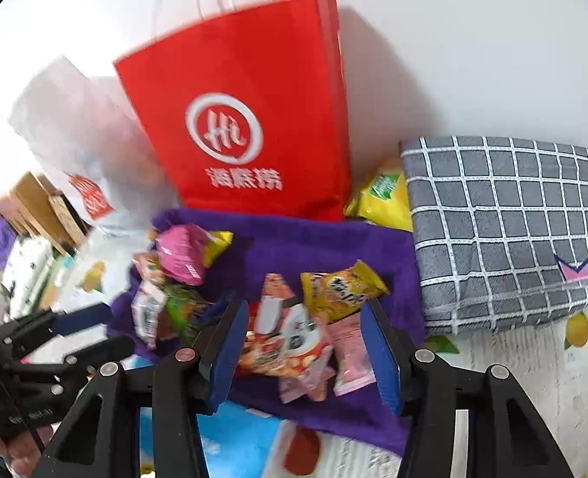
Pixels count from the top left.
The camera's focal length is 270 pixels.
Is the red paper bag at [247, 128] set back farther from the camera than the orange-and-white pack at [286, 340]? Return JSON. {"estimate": true}
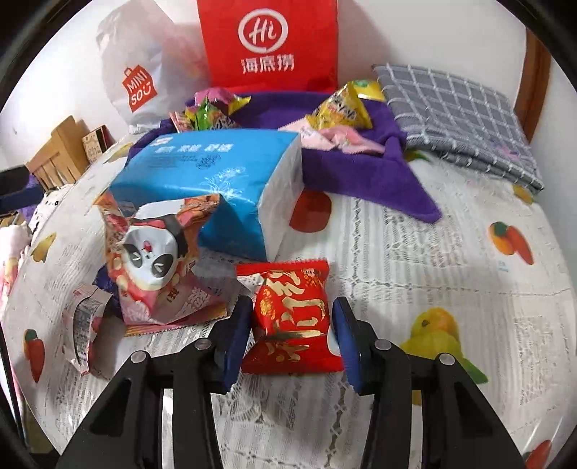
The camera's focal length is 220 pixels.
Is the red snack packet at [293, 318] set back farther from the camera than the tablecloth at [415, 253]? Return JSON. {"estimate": false}
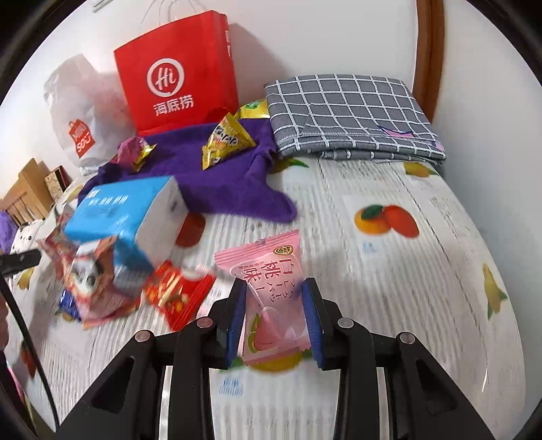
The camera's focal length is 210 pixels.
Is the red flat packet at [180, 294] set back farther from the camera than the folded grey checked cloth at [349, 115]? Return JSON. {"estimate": false}
